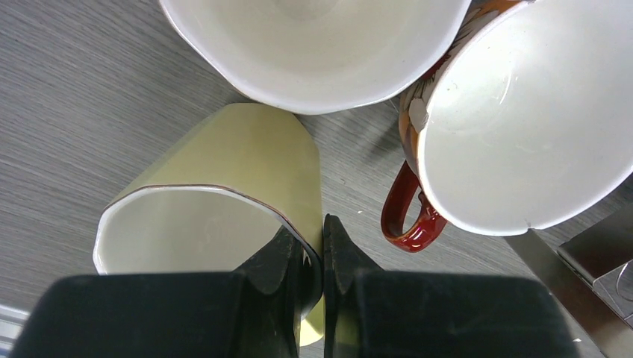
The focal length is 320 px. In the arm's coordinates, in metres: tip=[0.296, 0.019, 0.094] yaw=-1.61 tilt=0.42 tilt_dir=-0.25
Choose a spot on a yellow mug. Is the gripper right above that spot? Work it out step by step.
Yellow mug: pixel (247, 159)
Where the gripper would land: (301, 154)
Gap right in the picture ≈ -0.024 m
Gap up in the picture ≈ 0.037 m
Picture right, in the arm's axes = (cos(yaw), sin(yaw)) = (cos(-1.61), sin(-1.61)) = (-0.039, -0.999)
Picture up, in the arm's axes = (-sin(yaw), cos(yaw)) = (0.999, -0.039)
Move = gap right × picture right + gap up × picture up = -0.024 × (-0.039, -0.999) + 0.037 × (0.999, -0.039) = (0.038, 0.023) m
Target = tip + move = (0.296, 0.019) + (0.038, 0.023) = (0.334, 0.042) m
Distance to move = √(0.038² + 0.023²) = 0.044 m
Lined up (within 0.02 m)? 0.044 ≥ 0.02, so no
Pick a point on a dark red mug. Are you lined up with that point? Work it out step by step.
Dark red mug: pixel (522, 127)
Where the gripper would land: (301, 154)
Gap right in the picture ≈ 0.123 m
Gap up in the picture ≈ 0.029 m
Picture right, in the arm's axes = (cos(yaw), sin(yaw)) = (cos(-1.61), sin(-1.61)) = (-0.039, -0.999)
Picture up, in the arm's axes = (-sin(yaw), cos(yaw)) = (0.999, -0.039)
Move = gap right × picture right + gap up × picture up = 0.123 × (-0.039, -0.999) + 0.029 × (0.999, -0.039) = (0.024, -0.124) m
Target = tip + move = (0.296, 0.019) + (0.024, -0.124) = (0.320, -0.105) m
Distance to move = √(0.024² + (-0.124)²) = 0.126 m
Lined up (within 0.02 m)? 0.126 ≥ 0.02, so no
